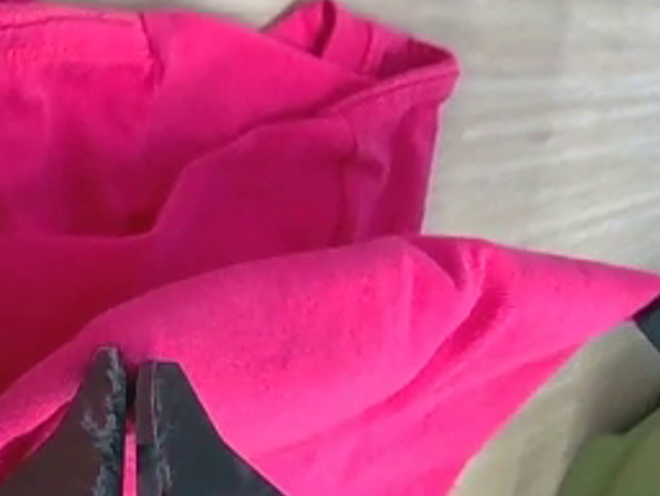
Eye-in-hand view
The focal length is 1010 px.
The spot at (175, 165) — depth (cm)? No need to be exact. I'd estimate 26 centimeters.
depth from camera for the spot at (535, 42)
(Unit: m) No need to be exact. 0.44 meters from the camera.
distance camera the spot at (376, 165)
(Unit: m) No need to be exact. I'd say 0.32 meters.
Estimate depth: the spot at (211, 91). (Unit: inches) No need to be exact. I'd estimate 10 inches.
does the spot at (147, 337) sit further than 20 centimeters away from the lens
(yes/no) No
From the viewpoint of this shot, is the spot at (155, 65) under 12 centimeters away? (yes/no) No
